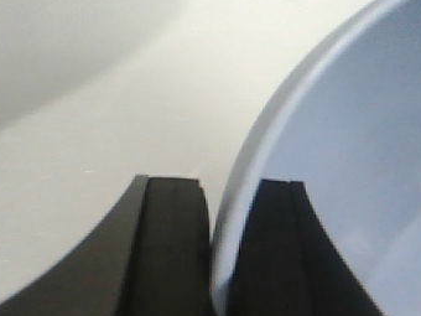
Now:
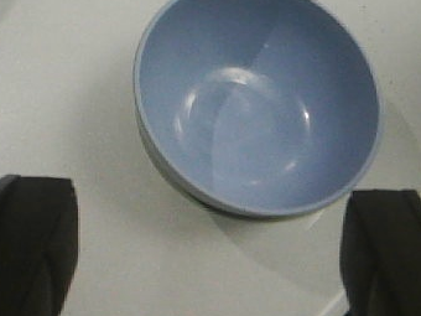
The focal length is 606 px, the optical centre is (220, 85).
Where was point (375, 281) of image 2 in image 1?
on the gripper
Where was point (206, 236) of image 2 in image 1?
out of view
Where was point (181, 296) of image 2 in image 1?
out of view
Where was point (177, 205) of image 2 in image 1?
hidden
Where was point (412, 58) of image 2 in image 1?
out of view
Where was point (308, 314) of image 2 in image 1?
out of view
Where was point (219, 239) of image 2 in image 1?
out of view
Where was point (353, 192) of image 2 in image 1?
on the gripper
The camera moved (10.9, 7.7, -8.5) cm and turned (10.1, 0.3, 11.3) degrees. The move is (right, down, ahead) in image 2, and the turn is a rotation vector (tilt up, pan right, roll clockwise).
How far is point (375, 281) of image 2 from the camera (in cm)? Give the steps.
Match in image 1: it moves with the camera, so can't triangulate
Estimated depth ~ 9.1 cm
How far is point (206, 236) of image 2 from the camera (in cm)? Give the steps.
Match in image 1: out of view, so can't triangulate
Estimated depth ~ 35.3 cm
